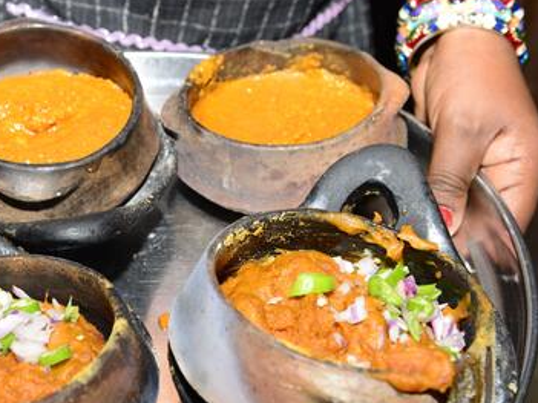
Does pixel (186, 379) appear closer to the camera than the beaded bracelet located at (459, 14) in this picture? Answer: yes
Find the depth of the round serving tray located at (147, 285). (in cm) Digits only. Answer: 76.2
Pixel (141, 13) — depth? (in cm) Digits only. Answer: 87.5
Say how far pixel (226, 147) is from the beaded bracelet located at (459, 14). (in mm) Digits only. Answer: 188
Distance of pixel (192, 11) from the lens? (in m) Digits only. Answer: 0.878
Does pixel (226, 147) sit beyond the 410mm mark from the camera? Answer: yes
